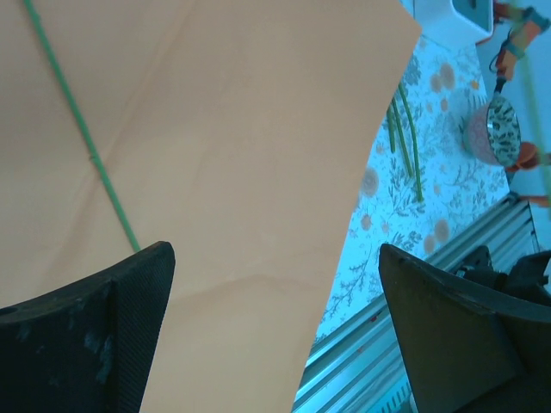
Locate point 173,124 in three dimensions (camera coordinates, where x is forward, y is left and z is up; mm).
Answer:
(316, 93, 78)

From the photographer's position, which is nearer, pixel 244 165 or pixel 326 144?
pixel 244 165

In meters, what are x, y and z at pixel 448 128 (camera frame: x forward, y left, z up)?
(0.562, -0.297, 0.132)

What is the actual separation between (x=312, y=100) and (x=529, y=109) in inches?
20.51

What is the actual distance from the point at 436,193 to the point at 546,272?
17.5 cm

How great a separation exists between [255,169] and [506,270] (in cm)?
57.1

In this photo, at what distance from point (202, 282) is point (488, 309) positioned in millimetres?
278

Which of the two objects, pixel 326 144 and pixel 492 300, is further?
pixel 326 144

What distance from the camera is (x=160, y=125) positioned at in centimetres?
31.0

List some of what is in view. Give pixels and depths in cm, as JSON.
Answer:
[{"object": "paper", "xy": [242, 129], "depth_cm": 35.5}, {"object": "round metal dish", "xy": [499, 129], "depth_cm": 58.8}]

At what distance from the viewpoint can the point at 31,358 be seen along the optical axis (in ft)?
0.210

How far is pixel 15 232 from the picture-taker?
0.249m

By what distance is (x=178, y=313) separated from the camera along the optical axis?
31.0cm

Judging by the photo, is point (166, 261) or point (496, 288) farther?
point (496, 288)

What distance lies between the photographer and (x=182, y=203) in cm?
31.7

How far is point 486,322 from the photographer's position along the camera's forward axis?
7.1 centimetres

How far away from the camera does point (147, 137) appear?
0.995 feet

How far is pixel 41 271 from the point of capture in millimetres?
257
